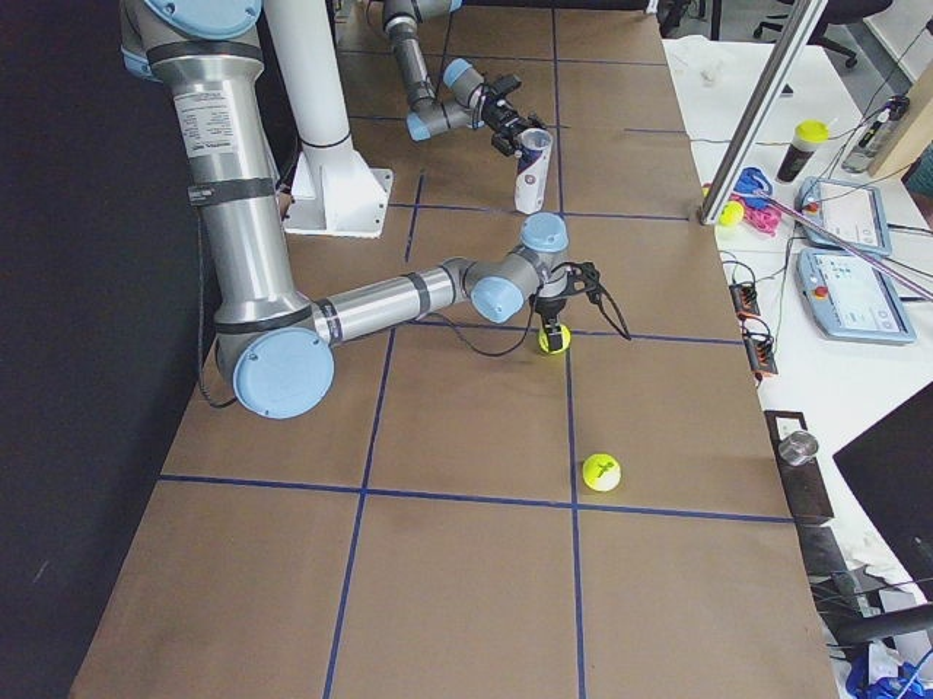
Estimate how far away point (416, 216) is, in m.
1.455
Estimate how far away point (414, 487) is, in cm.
102.6
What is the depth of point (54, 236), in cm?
82.3
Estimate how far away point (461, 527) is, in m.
0.980
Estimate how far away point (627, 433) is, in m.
1.091
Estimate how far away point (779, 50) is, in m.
1.079
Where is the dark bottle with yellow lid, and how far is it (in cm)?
(808, 134), 156.4 cm
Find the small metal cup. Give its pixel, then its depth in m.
(796, 449), 1.080 m
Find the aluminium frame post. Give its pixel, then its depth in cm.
(801, 24), 101.7 cm
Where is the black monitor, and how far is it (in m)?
(891, 463), 0.878 m
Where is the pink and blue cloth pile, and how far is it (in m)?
(754, 188), 1.643 m
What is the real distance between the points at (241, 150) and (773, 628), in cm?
106.0
